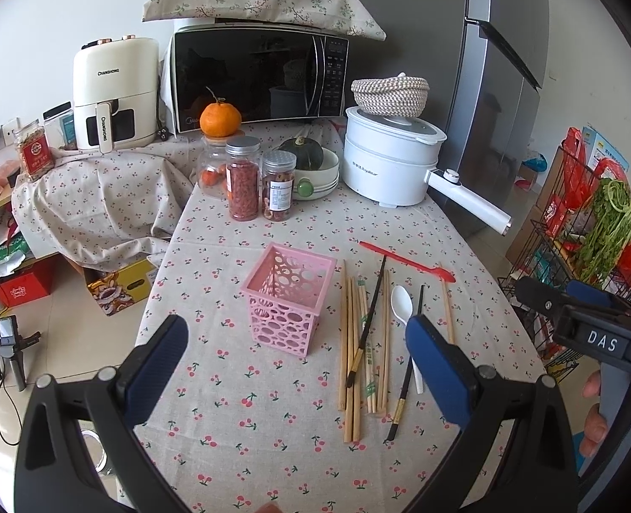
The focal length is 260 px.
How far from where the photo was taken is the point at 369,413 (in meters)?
0.245

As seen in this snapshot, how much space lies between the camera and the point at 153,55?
1.285 ft

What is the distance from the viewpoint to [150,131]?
0.499 meters

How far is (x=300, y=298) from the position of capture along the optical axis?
32.2 centimetres

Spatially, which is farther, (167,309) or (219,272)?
(219,272)

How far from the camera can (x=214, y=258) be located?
38.8 cm

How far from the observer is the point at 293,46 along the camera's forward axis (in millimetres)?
469

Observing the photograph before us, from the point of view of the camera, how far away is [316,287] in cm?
30.1

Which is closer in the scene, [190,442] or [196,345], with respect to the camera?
[190,442]

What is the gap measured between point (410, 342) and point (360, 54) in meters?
0.958

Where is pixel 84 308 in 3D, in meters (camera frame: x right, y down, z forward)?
(-0.716, 0.177, 0.564)

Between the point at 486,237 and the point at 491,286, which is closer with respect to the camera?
the point at 491,286

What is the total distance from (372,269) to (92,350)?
2.446 feet

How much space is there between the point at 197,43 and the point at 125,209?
425mm

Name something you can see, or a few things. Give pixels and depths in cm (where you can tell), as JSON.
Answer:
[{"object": "pink perforated basket", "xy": [288, 301]}, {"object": "cherry-print tablecloth", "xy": [264, 444], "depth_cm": 20.8}]

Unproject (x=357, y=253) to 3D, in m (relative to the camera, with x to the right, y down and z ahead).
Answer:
(0.071, -0.004, 0.439)

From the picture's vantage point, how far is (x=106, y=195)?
444 mm
